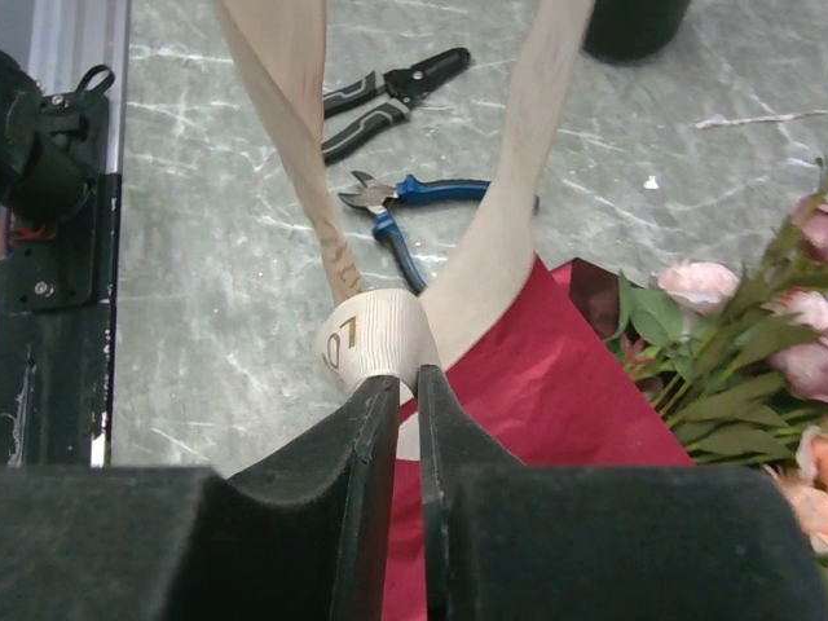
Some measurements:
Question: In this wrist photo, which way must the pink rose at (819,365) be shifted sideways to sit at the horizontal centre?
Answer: left

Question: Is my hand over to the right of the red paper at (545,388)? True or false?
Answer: False.

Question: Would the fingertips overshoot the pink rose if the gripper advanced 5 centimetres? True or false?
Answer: False.

